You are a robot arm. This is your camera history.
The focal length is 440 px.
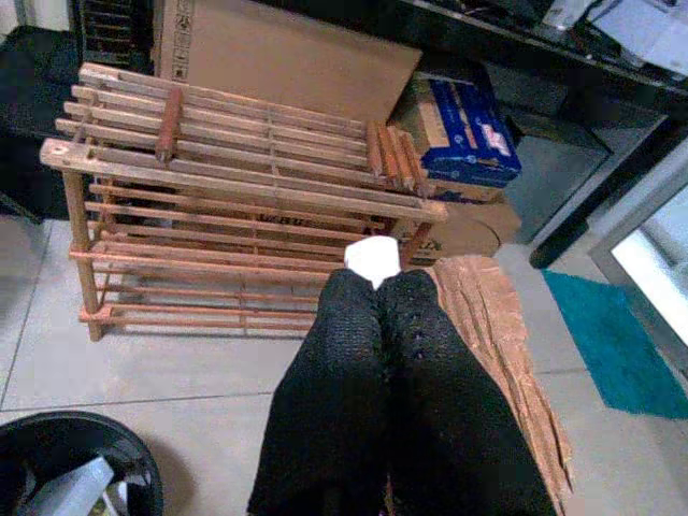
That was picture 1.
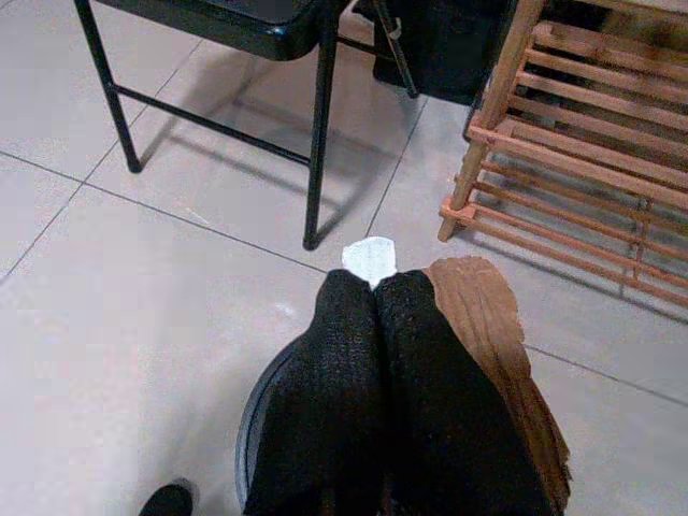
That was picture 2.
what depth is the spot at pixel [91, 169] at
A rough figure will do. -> 86 cm
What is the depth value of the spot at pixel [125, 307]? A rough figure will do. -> 72 cm
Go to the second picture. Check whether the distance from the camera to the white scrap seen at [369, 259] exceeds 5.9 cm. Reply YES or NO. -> YES
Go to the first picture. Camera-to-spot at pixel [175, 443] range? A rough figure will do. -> 79 cm
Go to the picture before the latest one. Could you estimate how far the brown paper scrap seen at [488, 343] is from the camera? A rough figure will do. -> 12 cm
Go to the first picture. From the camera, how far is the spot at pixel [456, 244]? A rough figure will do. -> 116 cm
